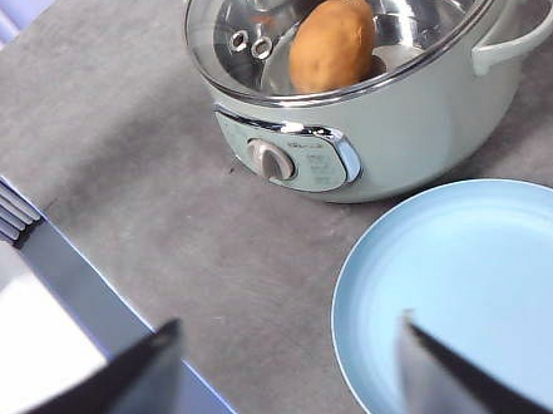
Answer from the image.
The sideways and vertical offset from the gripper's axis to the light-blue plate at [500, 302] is 0.143 metres to the right and 0.117 metres down.
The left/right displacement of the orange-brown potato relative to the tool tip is 0.032 metres to the right.
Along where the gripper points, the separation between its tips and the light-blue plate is 0.224 metres.
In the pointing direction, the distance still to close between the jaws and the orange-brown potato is 0.334 metres.
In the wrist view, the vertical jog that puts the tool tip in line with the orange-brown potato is 0.045 metres up.
